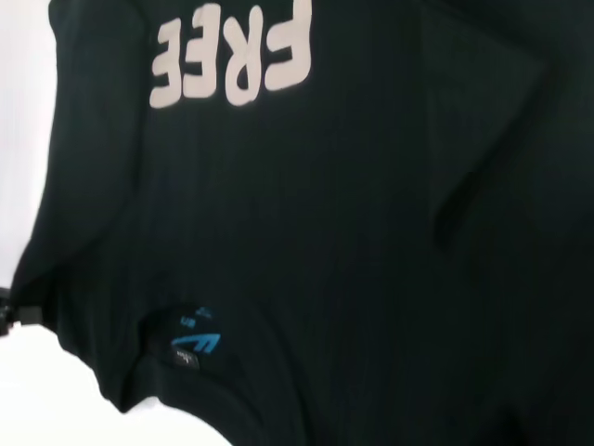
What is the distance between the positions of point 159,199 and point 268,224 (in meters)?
0.11

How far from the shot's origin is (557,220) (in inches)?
7.54

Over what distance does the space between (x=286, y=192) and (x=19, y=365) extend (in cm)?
39.7

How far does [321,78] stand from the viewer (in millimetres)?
271

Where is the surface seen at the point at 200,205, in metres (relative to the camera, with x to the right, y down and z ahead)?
(-0.061, -0.011, 0.337)

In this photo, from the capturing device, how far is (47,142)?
51.1 centimetres

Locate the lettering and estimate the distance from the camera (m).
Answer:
[231,60], 0.322 m

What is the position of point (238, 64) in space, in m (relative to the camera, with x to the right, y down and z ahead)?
(-0.036, -0.090, 0.317)

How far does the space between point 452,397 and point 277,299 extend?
0.339 ft

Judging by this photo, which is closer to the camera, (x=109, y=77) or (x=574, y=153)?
(x=574, y=153)

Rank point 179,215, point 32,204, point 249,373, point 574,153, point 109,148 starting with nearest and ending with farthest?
point 574,153
point 249,373
point 179,215
point 109,148
point 32,204

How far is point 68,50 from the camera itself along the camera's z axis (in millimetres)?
446

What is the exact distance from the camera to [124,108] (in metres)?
0.40

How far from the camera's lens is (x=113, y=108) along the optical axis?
16.01 inches

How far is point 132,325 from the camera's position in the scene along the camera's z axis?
1.261 feet

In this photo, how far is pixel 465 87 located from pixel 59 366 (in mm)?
416

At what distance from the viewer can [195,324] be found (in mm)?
335

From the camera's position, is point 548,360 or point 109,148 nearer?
point 548,360
